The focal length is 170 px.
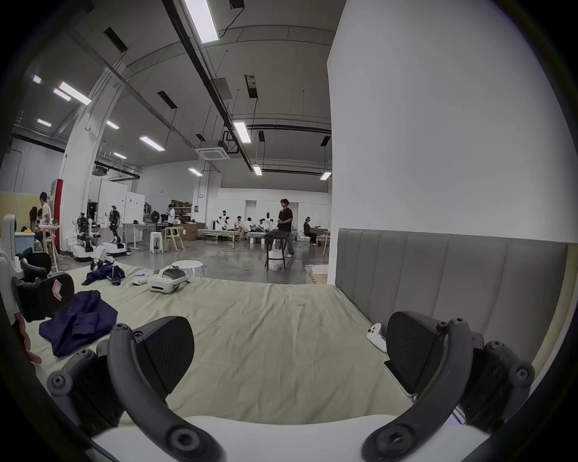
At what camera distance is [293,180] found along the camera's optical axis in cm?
834.1

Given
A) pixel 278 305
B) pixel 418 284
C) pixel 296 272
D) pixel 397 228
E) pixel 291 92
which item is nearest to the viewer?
pixel 418 284

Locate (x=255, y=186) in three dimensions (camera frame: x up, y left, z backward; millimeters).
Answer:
(2186, 1631, -8103)

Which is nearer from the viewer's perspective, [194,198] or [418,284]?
[418,284]

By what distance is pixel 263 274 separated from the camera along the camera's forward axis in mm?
2978

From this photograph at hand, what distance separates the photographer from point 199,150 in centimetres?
495.7

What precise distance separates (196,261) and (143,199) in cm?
535.4

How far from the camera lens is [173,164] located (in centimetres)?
759.1

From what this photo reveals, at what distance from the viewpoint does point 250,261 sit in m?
3.959

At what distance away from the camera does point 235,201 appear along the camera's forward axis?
7.881 m

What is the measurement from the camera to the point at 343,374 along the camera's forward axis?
32.7cm

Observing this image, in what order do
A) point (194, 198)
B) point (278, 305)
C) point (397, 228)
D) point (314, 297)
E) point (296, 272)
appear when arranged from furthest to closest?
point (194, 198)
point (296, 272)
point (314, 297)
point (278, 305)
point (397, 228)

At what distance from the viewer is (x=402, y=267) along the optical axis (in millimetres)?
444

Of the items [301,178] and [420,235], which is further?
[301,178]

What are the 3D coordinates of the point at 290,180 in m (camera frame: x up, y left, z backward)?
(2.548, -0.080, -8.319)

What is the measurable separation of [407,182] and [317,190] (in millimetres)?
8115

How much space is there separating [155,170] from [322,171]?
30.678 feet

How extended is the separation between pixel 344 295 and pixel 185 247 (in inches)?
215.81

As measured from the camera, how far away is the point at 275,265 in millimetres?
3184

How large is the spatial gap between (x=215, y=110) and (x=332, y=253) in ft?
22.379

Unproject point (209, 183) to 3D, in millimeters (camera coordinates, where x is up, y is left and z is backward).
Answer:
(2407, 3995, -7859)

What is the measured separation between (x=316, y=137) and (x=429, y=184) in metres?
8.349

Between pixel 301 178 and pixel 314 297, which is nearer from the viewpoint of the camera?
pixel 314 297
